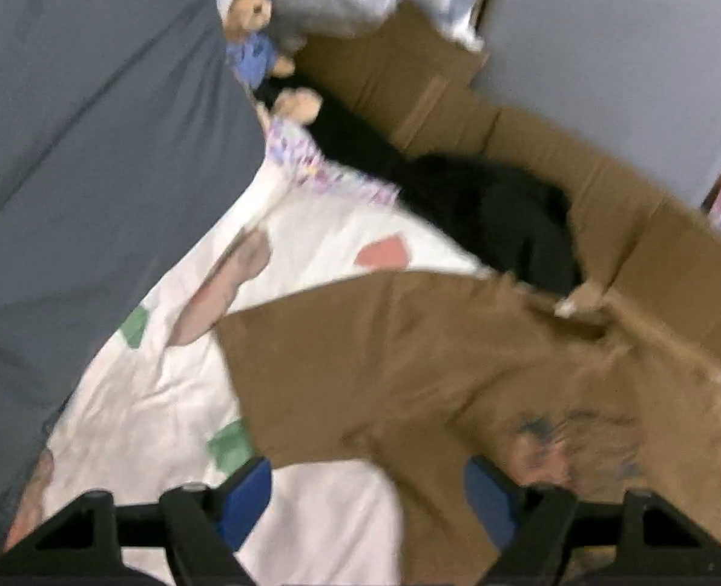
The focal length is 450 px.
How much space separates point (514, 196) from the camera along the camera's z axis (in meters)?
0.614

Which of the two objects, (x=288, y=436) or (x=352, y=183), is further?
(x=352, y=183)

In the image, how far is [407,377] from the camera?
47.7 cm

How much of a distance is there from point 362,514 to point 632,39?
720mm

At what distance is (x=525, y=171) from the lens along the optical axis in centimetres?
63.6

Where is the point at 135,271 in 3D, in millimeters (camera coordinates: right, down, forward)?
(-223, -27, 409)

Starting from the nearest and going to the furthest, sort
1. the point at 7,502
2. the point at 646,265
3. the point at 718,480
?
1. the point at 7,502
2. the point at 718,480
3. the point at 646,265

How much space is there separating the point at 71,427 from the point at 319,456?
0.274m

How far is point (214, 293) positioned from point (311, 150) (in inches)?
12.18

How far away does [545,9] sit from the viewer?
533 millimetres

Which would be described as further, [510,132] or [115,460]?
[510,132]

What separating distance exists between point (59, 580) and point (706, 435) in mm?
745

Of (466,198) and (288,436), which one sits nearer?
(288,436)

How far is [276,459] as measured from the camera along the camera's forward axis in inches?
15.82

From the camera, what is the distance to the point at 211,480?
0.381 metres

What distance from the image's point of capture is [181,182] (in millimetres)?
421

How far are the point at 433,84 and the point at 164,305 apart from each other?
1.629 ft

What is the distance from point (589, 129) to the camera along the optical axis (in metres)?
0.612

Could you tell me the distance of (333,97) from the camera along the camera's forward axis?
716 mm

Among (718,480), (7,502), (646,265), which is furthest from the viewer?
(646,265)

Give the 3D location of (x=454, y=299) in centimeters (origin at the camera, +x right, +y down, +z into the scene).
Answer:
(12.0, 0.6, 56.2)

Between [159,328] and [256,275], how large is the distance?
0.126 meters

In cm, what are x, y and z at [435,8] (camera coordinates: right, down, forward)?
(10.1, -40.4, 53.3)
